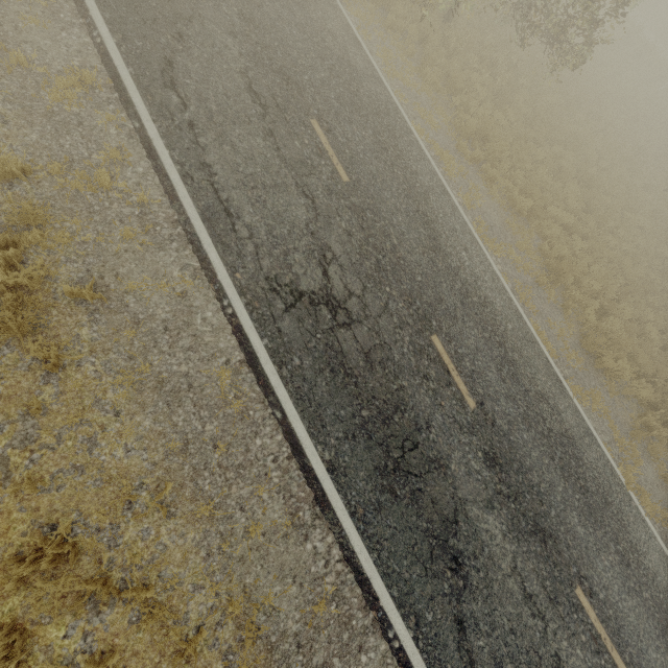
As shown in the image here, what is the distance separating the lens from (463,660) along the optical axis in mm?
5418

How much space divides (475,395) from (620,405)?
6.42 meters

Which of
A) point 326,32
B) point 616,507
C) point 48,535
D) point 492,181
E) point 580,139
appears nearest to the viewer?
point 48,535

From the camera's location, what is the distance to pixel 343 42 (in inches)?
386

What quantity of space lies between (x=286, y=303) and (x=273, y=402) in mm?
1808

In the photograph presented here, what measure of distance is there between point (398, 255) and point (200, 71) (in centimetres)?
572

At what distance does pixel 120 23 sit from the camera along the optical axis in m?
6.63

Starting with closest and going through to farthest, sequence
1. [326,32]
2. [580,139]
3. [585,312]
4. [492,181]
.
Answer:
[326,32] < [585,312] < [492,181] < [580,139]

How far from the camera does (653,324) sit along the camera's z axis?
12617 mm

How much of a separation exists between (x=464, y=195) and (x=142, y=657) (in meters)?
11.8

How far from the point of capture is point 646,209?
1678 centimetres

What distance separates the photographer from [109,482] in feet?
14.4

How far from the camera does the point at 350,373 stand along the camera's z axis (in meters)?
6.22

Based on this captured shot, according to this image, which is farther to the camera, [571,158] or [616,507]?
[571,158]

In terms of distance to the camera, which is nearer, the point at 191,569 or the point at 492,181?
the point at 191,569

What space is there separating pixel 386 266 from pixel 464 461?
436 cm

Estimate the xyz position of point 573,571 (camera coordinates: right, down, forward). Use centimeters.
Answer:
(495, 491, 690)

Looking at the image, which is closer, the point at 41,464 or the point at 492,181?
the point at 41,464

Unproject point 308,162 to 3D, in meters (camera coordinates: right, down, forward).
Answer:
(-0.57, -3.84, 7.47)

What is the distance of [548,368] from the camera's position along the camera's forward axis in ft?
29.4

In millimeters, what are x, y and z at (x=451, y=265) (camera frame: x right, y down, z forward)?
(2988, -1740, 8500)

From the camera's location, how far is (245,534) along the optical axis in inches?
191

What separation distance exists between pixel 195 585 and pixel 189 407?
91.8 inches
